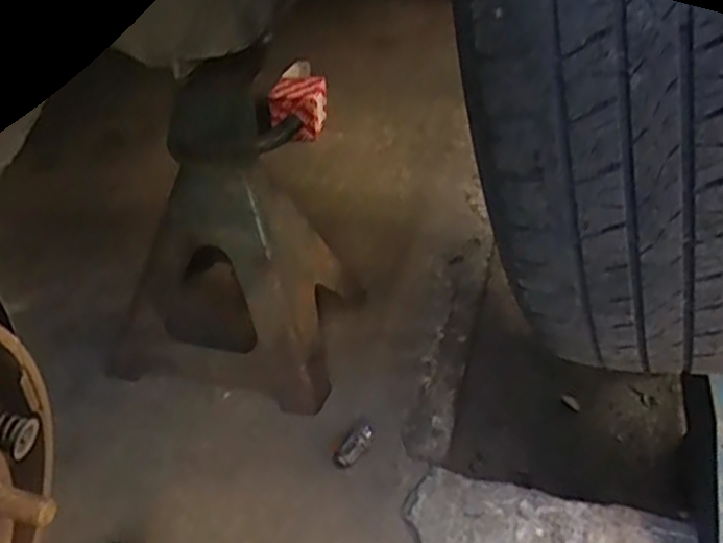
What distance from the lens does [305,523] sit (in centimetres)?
69.4

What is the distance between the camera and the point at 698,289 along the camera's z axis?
17.80 inches

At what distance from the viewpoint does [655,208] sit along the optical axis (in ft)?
1.38

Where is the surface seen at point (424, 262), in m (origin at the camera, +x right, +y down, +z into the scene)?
(0.091, -0.013, 1.059)

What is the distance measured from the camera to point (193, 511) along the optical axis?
2.301 feet

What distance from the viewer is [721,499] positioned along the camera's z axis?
2.073 feet

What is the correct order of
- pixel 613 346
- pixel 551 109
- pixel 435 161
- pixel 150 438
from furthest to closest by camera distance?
pixel 435 161
pixel 150 438
pixel 613 346
pixel 551 109

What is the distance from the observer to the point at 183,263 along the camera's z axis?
0.80m

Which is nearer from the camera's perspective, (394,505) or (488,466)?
(394,505)

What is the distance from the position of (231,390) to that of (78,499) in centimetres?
19.5

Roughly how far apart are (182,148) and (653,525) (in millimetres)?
587

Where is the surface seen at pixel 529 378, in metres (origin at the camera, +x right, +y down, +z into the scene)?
(0.213, 0.136, 0.925)

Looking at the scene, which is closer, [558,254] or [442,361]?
[558,254]

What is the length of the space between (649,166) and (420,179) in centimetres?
81.9

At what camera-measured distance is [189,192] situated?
770mm

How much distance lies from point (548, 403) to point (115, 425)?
1.684ft

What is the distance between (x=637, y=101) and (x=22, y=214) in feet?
3.40

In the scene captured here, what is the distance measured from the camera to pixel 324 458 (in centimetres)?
75.9

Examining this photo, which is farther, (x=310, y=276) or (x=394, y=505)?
(x=310, y=276)

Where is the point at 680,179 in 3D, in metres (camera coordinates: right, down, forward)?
(0.177, -0.051, 0.405)

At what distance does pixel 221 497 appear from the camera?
2.335 ft

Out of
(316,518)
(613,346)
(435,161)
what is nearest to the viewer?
(613,346)

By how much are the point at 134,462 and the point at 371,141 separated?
815 millimetres
